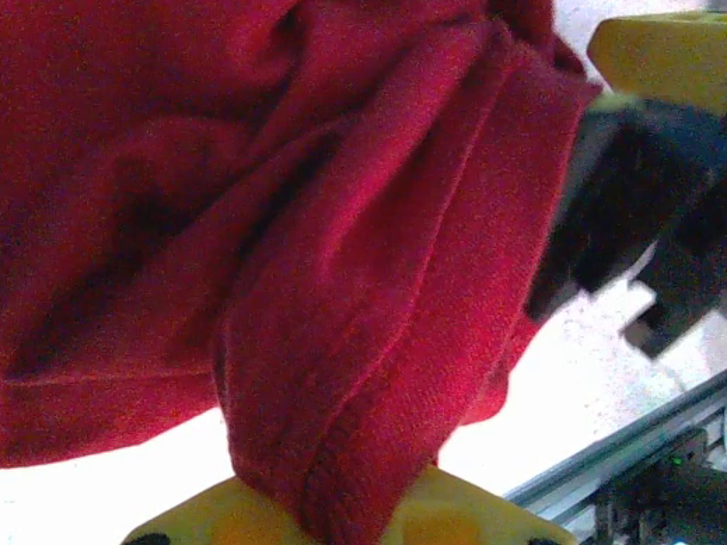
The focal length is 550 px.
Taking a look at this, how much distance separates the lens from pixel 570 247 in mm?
135

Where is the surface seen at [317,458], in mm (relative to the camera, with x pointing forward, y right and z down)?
(66, -6, 23)

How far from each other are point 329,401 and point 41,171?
0.110 m

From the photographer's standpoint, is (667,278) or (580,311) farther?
(580,311)

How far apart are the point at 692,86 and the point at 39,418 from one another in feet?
0.763

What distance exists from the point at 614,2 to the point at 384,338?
0.453 m

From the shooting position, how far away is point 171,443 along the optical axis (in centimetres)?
18.9

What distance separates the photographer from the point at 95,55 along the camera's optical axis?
13.6 centimetres

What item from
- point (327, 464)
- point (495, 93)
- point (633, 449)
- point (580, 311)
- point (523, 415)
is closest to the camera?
point (327, 464)

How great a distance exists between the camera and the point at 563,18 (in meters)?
0.373

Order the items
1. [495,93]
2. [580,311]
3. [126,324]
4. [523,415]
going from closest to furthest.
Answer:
[495,93], [126,324], [523,415], [580,311]

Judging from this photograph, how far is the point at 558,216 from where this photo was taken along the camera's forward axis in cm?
13.0

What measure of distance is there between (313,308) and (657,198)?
0.266 ft

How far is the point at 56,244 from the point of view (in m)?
0.125

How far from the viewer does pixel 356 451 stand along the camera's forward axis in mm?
65

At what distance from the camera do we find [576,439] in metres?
0.376

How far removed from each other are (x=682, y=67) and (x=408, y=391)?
18.3cm

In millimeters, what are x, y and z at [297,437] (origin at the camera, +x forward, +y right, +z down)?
(67, -8, 21)

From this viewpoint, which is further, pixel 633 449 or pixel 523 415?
pixel 633 449

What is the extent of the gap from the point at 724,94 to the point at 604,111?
0.347 ft

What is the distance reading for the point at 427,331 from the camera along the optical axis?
0.077m

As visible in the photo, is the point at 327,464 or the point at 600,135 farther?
the point at 600,135

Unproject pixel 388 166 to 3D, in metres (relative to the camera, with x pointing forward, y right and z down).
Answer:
(0.089, 0.004, -0.017)
